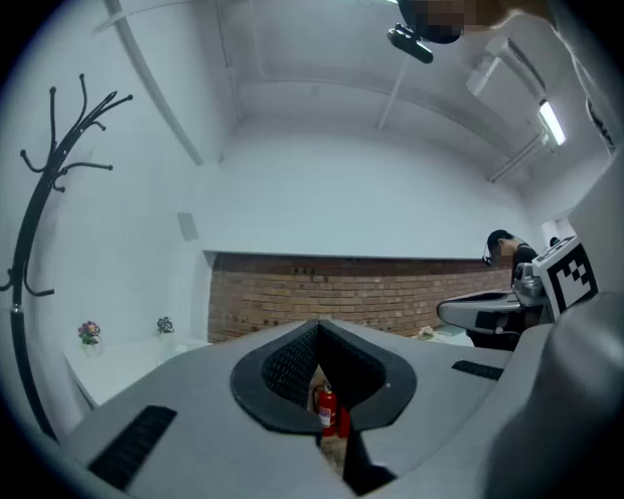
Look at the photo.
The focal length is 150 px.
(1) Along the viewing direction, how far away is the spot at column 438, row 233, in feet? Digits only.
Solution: 3.9
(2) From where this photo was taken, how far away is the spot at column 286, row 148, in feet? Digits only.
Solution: 4.5
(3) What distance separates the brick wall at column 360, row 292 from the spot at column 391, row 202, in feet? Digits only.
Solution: 2.7
